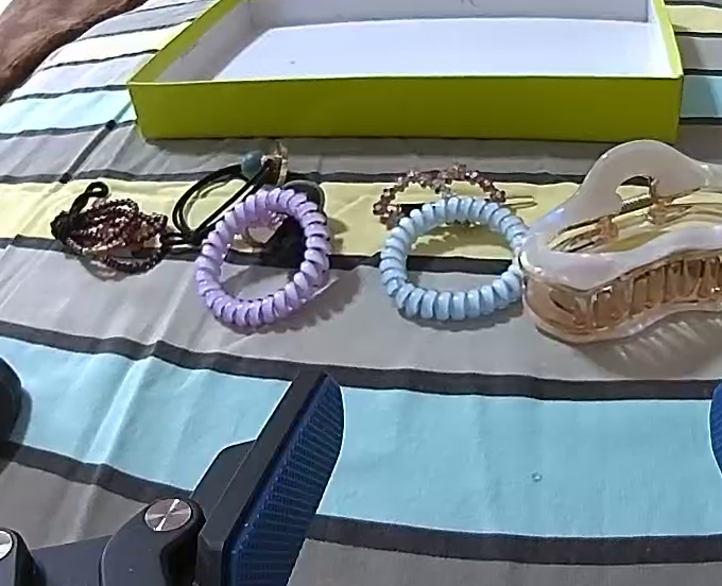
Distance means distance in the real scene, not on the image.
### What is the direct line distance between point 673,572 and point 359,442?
~0.093m

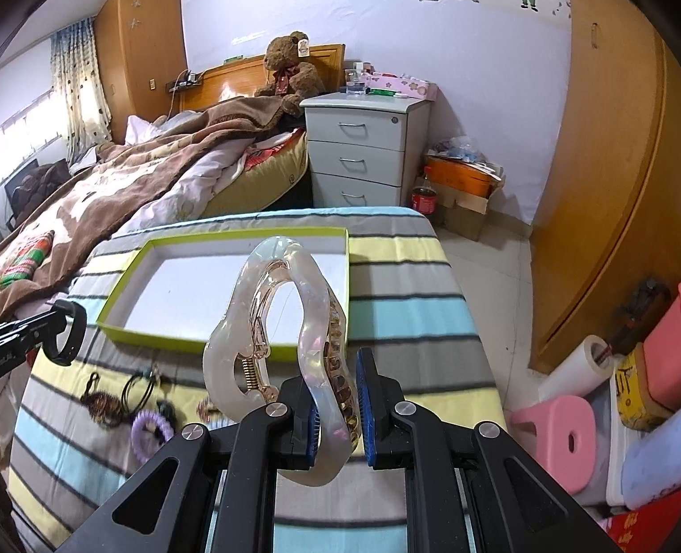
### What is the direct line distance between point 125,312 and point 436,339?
~0.350m

